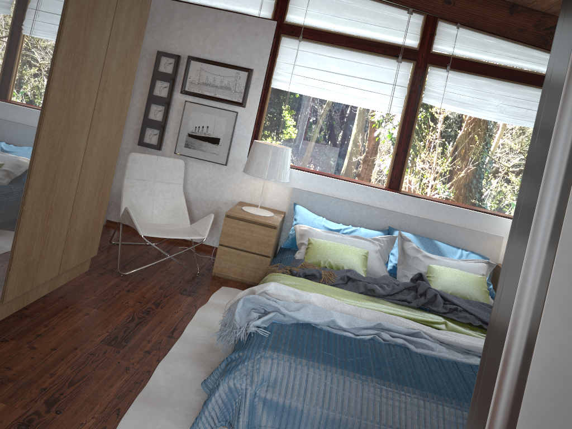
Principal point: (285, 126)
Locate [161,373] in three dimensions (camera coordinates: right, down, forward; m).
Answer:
(-0.59, 1.18, 2.32)

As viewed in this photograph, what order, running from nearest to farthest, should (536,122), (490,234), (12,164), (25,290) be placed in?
(536,122) → (12,164) → (25,290) → (490,234)

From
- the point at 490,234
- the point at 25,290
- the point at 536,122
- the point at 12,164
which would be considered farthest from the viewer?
the point at 490,234

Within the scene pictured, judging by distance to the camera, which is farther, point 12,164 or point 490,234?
point 490,234

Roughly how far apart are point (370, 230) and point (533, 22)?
2.39 metres

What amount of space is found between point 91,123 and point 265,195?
208 centimetres

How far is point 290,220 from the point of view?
4383mm

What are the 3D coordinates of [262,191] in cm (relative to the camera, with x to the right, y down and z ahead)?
(-20, 55, 413)

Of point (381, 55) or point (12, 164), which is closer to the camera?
point (12, 164)

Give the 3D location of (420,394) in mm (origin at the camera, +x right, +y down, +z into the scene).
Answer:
(584, 1160, 2109)

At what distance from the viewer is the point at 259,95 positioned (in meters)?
4.46

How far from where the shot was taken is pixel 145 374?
2324 millimetres

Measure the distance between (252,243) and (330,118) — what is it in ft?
4.58

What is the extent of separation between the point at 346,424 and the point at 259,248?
191 cm

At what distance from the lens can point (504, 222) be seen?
4240 mm

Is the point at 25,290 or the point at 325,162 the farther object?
the point at 325,162

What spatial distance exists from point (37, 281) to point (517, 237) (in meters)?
2.62

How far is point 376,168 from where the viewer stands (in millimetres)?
4489

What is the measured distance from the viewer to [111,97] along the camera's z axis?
9.31 ft

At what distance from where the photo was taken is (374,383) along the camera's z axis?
6.95 ft

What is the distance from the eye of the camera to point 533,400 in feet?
1.21

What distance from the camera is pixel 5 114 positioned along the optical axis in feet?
6.50

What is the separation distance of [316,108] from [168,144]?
142 cm
